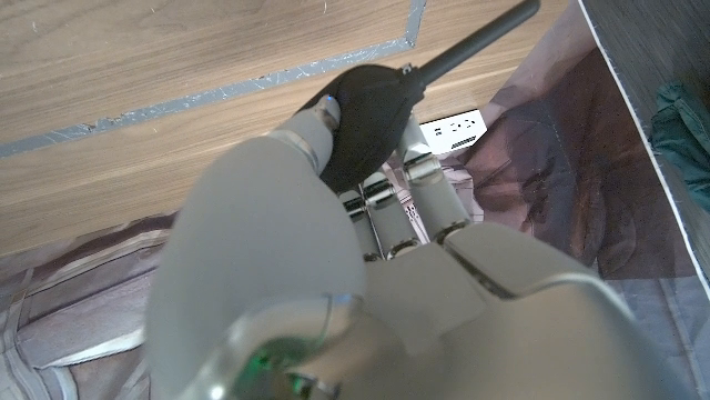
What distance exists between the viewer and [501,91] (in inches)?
21.88

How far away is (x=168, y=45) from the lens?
0.22 meters

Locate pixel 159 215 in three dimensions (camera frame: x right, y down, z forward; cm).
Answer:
(-40.8, 1.8, 53.2)

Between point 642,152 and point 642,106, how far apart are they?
1.08m

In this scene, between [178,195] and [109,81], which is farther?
[178,195]

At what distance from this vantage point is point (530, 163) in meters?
0.56

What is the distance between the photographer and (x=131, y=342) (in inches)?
18.54

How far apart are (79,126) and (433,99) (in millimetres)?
475

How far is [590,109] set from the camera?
1.665 feet

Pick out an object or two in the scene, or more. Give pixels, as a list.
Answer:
- black bulb (372, 111)

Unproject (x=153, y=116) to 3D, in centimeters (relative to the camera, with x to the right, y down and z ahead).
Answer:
(-22.9, -9.6, 29.0)

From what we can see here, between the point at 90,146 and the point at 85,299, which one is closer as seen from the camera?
the point at 90,146

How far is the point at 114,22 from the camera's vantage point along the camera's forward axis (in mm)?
196

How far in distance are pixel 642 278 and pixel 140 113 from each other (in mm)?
793

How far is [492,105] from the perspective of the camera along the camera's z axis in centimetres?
54.6

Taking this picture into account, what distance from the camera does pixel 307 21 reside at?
23.8 centimetres

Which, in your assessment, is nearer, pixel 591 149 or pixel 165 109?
pixel 165 109

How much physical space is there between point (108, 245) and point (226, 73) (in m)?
0.47
